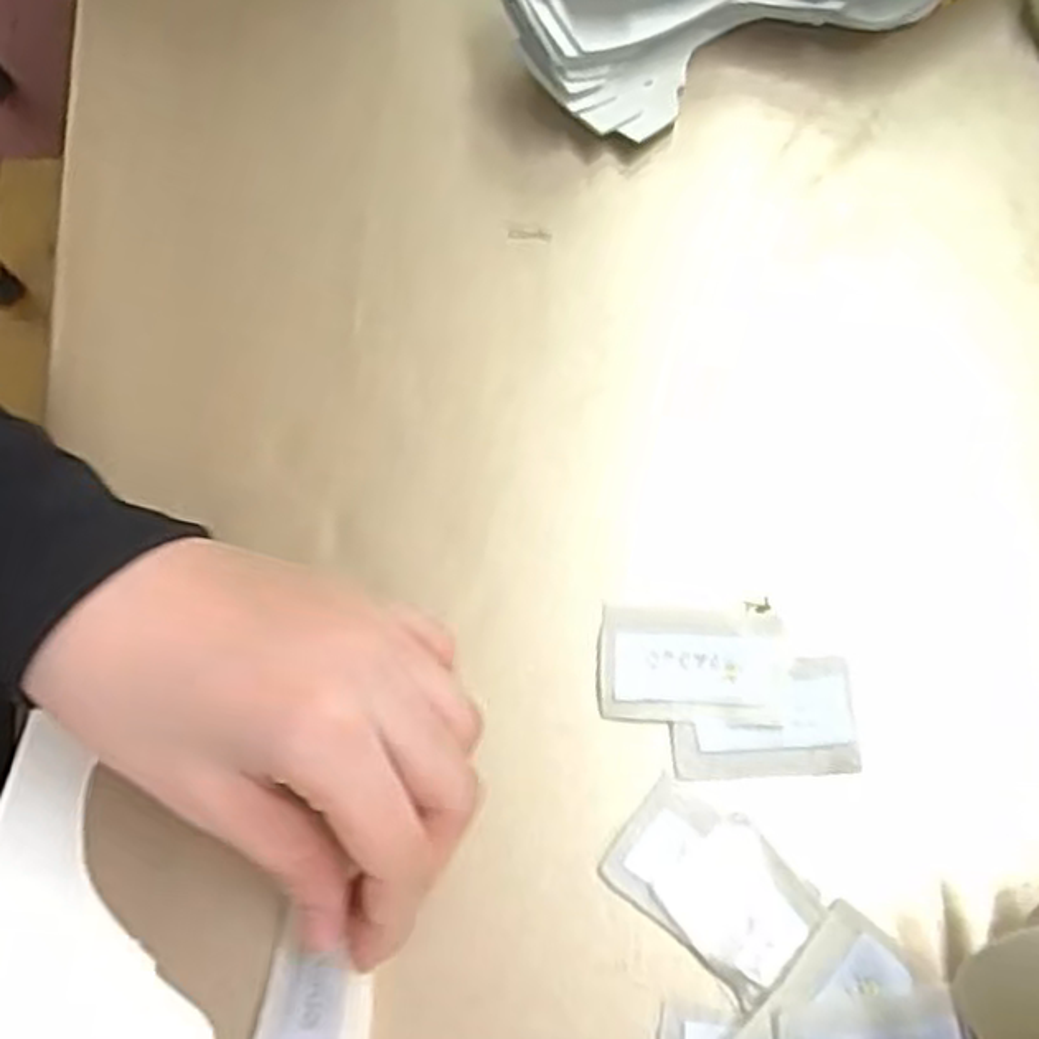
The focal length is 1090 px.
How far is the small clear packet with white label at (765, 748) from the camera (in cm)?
32.2
